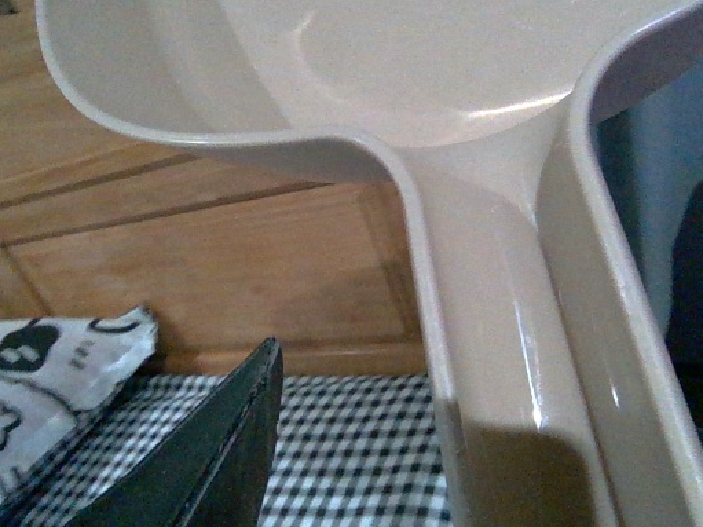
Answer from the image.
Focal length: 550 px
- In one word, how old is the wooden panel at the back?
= Unknown
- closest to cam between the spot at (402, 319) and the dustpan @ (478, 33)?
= dustpan @ (478, 33)
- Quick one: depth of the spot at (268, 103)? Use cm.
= 19.4
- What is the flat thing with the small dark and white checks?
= It is a checked cloth, like a bedsheet.
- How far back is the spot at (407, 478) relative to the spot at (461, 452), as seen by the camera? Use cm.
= 43.4
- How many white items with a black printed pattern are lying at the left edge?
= Just one
